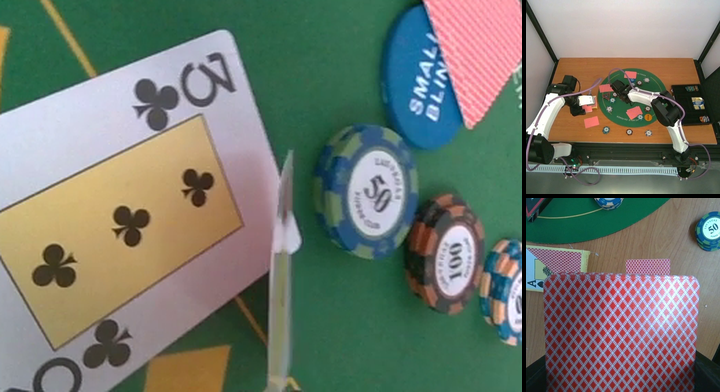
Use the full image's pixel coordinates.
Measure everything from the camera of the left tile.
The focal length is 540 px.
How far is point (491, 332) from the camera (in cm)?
24.0
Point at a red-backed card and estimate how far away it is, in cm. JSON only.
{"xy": [465, 0], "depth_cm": 19.6}
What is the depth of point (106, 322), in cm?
12.2
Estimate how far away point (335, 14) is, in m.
0.159
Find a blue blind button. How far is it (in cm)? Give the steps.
Location: (416, 88)
Edges: (395, 22), (435, 148)
Size in pixels = √((435 − 395)² + (148 − 22)²) = 132 px
True size ≈ 4.5 cm
Distance from the camera = focal length × true size / size in pixels = 540 × 4.5 / 132 = 18.4 cm
